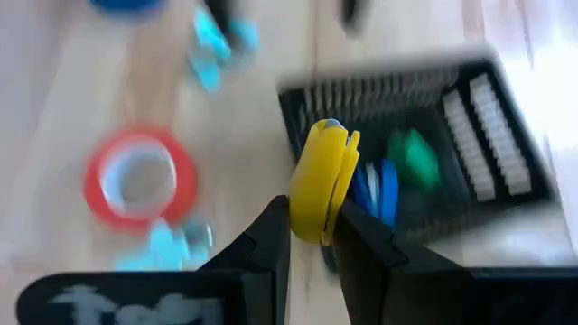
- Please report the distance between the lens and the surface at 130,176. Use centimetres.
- 19.4 centimetres
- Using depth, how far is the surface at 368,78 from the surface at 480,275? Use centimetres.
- 16.4 centimetres
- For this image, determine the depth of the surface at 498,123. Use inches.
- 7.8 inches
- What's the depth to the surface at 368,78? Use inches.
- 7.3 inches
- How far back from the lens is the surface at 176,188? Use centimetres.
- 17.3 centimetres
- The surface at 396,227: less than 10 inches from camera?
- Yep
